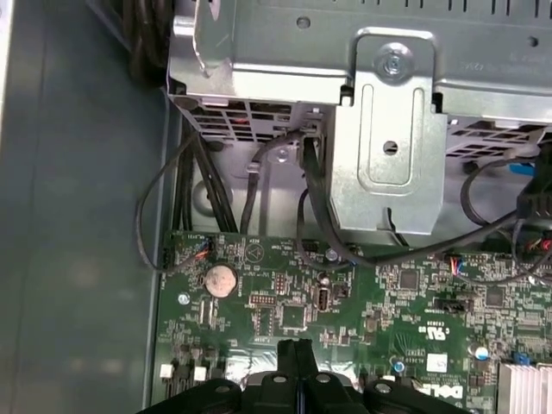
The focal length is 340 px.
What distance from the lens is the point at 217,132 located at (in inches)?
8.34

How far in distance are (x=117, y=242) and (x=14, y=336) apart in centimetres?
6.9

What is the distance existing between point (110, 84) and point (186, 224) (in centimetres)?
11.1

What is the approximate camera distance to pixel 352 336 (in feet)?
0.734

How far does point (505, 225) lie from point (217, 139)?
199 mm

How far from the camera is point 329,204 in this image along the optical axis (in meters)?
0.151

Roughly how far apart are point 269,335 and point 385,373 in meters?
0.080

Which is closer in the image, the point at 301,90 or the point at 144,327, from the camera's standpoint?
the point at 301,90

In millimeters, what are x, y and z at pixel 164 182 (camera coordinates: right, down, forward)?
(-73, -19, 224)

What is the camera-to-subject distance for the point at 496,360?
8.80 inches

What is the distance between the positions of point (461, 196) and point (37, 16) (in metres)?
0.227

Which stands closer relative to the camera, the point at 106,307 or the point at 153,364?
the point at 106,307

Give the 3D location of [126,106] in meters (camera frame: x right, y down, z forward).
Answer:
(-0.070, -0.050, 0.161)

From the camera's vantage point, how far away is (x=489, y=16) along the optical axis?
14.6cm

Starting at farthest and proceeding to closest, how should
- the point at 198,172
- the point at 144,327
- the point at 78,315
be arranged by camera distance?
the point at 198,172 > the point at 144,327 > the point at 78,315

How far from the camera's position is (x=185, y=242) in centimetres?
22.4

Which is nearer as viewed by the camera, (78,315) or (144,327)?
(78,315)

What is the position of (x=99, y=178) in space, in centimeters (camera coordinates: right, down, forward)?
(-7.2, -1.3, 13.9)

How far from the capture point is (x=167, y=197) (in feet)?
0.755

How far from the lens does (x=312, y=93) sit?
14.7cm

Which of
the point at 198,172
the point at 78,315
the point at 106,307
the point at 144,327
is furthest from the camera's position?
the point at 198,172

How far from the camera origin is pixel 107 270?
0.501 feet

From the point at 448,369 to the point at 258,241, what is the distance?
0.497 ft
